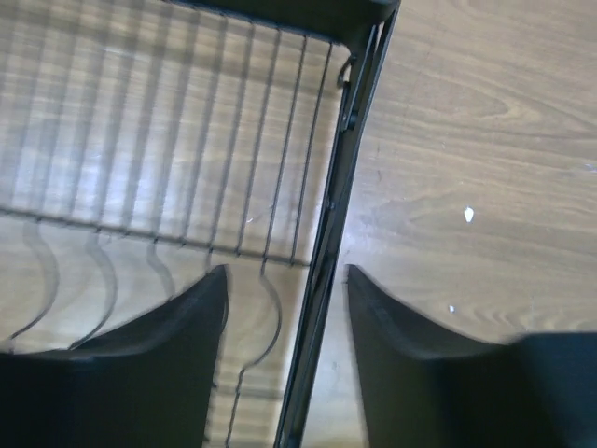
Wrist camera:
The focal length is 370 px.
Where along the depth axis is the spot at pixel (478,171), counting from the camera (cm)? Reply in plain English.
The spot at pixel (478,171) lies at roughly 28.5 centimeters from the camera.
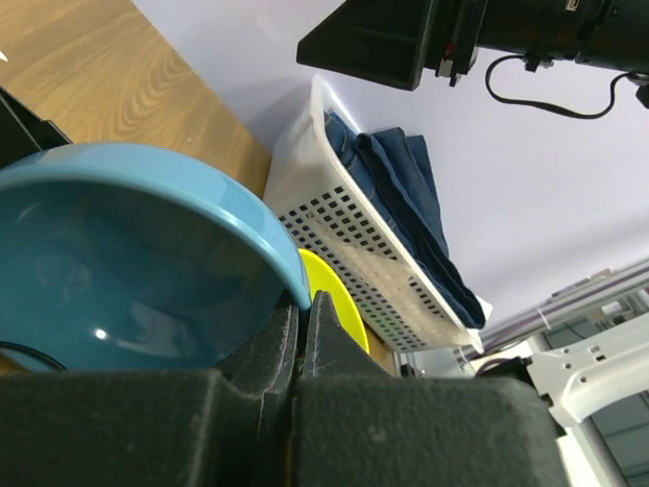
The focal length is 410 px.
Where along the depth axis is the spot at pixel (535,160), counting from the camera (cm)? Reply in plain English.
The spot at pixel (535,160) lies at roughly 60.3 centimeters from the camera.
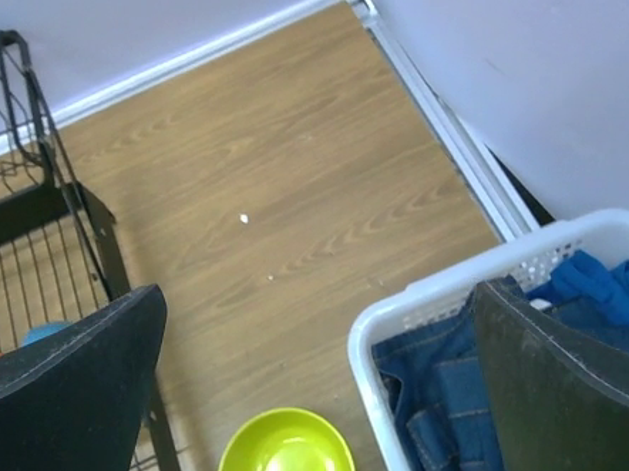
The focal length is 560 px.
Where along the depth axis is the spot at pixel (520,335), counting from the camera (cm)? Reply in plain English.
The spot at pixel (520,335) lies at roughly 10.9 centimeters from the camera.
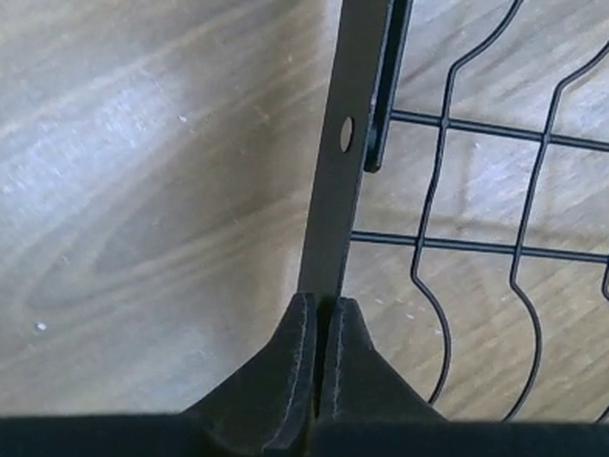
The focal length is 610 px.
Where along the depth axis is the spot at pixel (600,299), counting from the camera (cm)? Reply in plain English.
The spot at pixel (600,299) lies at roughly 22.9 centimeters from the camera.
